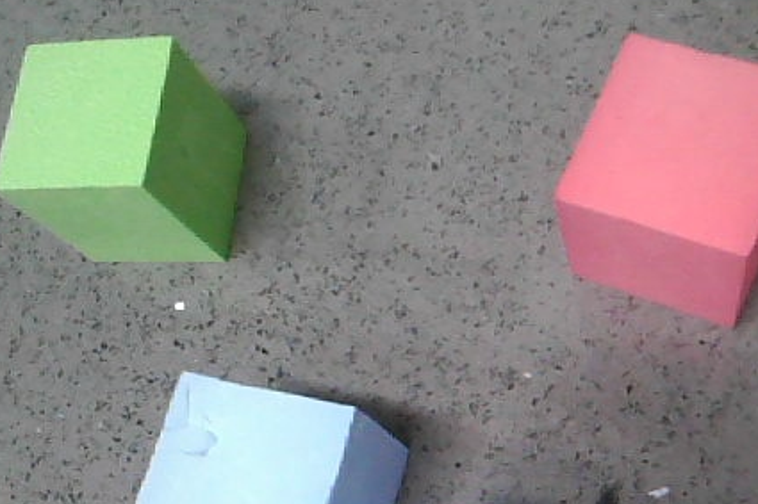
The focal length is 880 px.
### After turning the picture upside down, would the green cube near x=122, y=146 end up nearer the bottom edge than the blue block near x=270, y=488?
yes

### If the picture were mirrored horizontally, on which side of the green cube near x=122, y=146 would the blue block near x=270, y=488 show up, right or left?
left

### Moving from the green cube near x=122, y=146 to the blue block near x=270, y=488, does the horizontal pixel coordinate increase?
yes

